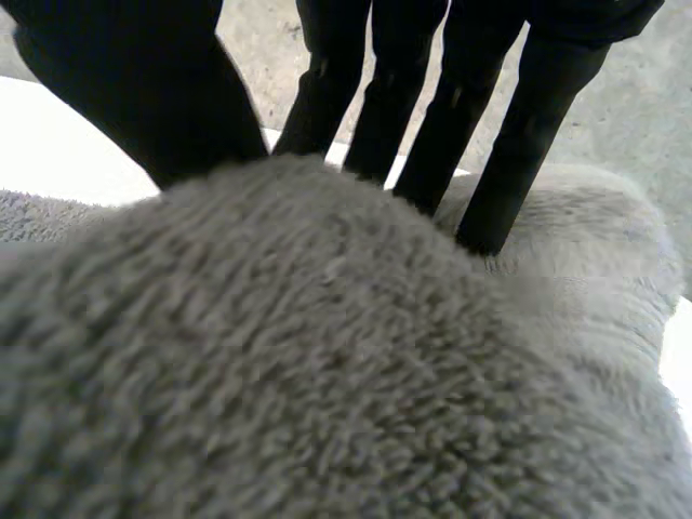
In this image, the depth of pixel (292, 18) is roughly 43.9 centimetres.
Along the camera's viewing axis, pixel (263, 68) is 46.0 centimetres out.
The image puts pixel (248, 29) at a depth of 44.1 centimetres.
